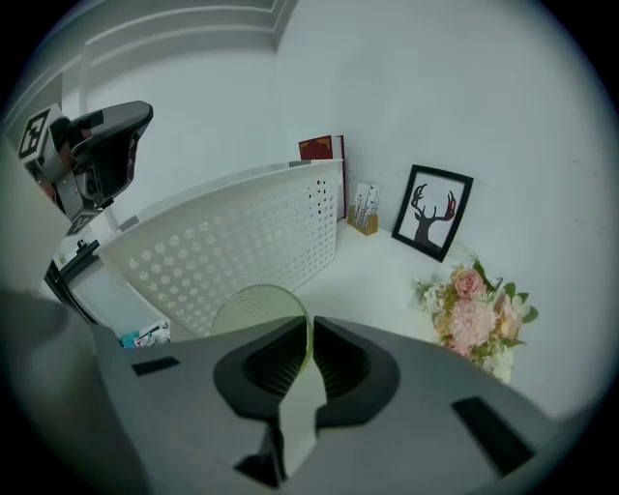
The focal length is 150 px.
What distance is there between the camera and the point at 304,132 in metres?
0.56

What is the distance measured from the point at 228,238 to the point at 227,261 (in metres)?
0.03

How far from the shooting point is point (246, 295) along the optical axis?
0.12 m

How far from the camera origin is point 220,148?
0.51 meters

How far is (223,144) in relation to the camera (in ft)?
1.68

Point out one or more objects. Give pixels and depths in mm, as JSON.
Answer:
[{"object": "pale green translucent cup", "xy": [254, 304], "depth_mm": 123}, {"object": "small stand", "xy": [364, 207], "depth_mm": 415}, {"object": "basket", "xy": [242, 252], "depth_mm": 164}]

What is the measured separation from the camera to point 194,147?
0.44m

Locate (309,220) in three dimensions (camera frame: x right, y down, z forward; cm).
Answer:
(-0.3, -3.5, 22.5)

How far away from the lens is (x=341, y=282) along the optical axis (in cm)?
28.4

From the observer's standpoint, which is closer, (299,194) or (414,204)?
(299,194)

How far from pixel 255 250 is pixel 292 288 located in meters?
0.12

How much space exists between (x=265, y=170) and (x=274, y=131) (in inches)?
16.98

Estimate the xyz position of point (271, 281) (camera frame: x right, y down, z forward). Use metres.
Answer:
(-0.062, 0.060, 0.219)

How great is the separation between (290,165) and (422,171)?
0.33 metres

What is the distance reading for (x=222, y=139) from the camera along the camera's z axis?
0.50m

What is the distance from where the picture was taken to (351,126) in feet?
1.25

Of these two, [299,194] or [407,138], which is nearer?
[299,194]

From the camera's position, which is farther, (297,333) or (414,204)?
(414,204)
